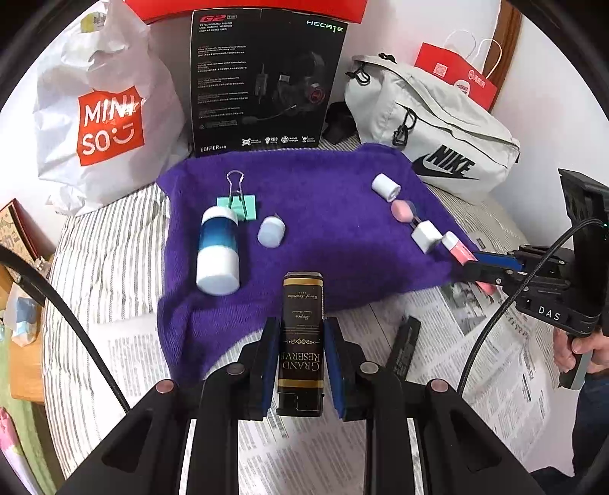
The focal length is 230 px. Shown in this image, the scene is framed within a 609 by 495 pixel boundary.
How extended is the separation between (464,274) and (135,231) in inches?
13.84

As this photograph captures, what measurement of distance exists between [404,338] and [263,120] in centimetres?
33.6

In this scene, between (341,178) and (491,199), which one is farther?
(491,199)

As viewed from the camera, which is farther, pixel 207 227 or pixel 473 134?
pixel 473 134

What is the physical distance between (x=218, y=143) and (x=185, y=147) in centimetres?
5.2

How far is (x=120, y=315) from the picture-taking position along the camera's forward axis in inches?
6.57

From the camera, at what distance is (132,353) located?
14.8 cm

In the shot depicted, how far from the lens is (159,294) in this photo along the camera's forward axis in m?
0.188

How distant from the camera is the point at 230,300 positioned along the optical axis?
189mm

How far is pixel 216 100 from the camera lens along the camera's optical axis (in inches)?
9.56

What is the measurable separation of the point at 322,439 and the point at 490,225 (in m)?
0.473

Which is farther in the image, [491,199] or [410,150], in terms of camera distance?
[491,199]

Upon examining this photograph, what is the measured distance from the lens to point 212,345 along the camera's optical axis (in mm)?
157

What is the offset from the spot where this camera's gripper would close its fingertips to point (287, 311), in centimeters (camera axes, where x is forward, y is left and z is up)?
(-0.8, 0.7, 1.0)

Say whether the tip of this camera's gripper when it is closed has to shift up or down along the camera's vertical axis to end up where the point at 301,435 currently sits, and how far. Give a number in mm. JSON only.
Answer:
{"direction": "down", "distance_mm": 94}

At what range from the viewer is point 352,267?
0.758 feet

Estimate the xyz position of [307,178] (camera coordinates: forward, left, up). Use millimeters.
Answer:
(300, -9, 115)

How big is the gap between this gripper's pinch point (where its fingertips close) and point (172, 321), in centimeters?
8.5

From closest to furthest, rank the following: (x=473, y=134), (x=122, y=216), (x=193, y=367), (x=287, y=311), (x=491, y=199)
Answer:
1. (x=287, y=311)
2. (x=193, y=367)
3. (x=122, y=216)
4. (x=473, y=134)
5. (x=491, y=199)

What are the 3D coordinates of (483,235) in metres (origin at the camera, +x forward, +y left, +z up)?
(0.306, -0.310, 0.049)

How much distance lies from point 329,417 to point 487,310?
0.800ft

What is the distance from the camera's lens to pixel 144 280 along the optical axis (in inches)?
7.55

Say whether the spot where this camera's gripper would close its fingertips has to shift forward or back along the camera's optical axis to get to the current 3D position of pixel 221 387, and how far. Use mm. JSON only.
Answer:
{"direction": "back", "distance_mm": 63}

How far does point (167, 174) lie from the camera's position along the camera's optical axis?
9.08 inches

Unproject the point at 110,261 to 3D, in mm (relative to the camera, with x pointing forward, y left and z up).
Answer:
(194, 210, 4)

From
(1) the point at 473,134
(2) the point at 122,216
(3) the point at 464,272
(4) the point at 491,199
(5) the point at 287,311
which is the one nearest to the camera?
(5) the point at 287,311

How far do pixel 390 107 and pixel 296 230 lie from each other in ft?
0.826
